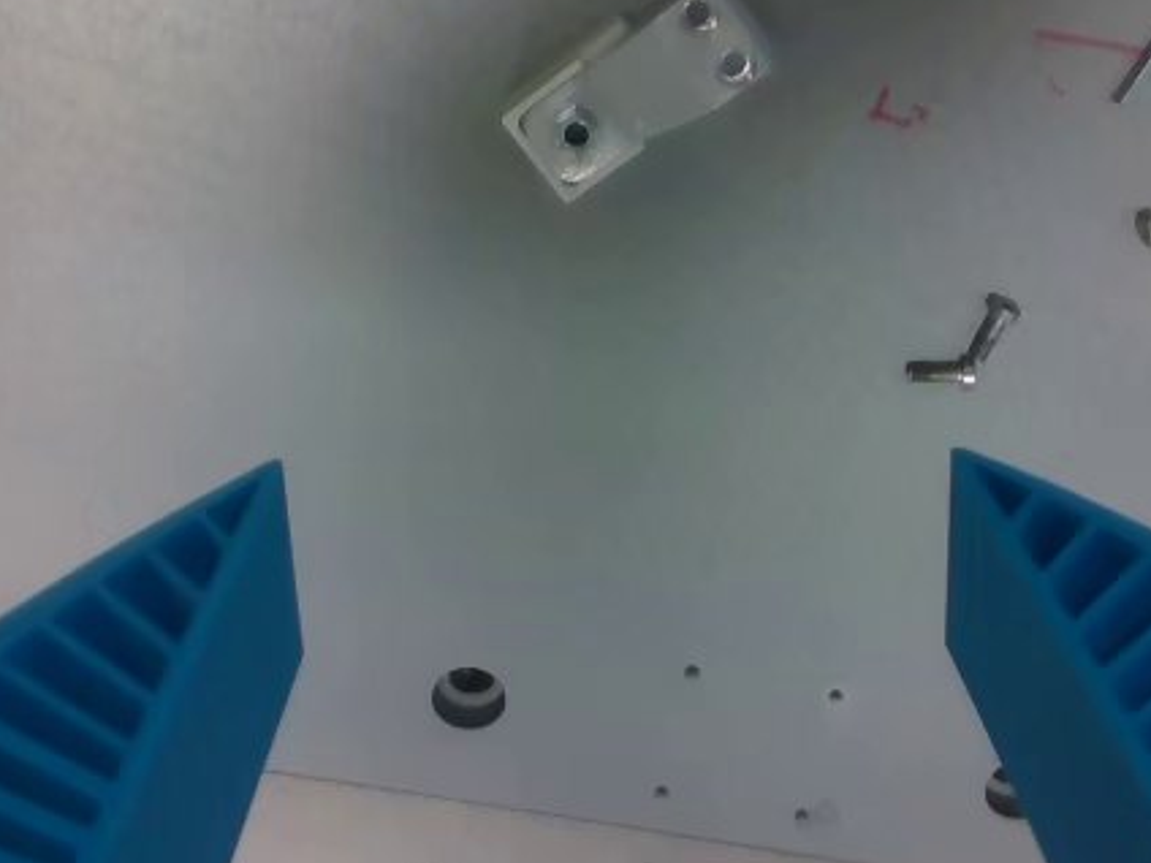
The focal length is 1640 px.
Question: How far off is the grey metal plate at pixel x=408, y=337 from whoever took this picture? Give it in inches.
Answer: About 12.6 inches from the camera.

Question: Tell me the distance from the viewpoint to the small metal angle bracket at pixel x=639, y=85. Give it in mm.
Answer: Approximately 285 millimetres.

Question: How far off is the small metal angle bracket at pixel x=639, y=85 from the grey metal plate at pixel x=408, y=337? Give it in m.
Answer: Looks like 0.070 metres.

